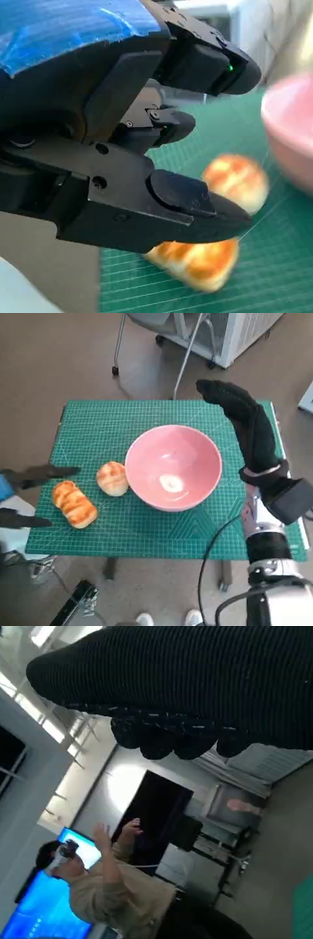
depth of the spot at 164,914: 1.141 meters
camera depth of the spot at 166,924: 1.119 meters
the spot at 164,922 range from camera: 1.125 meters
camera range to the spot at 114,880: 1.076 meters
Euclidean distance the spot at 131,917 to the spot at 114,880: 0.174 meters
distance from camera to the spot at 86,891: 1.190 meters
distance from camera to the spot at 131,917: 1.104 meters
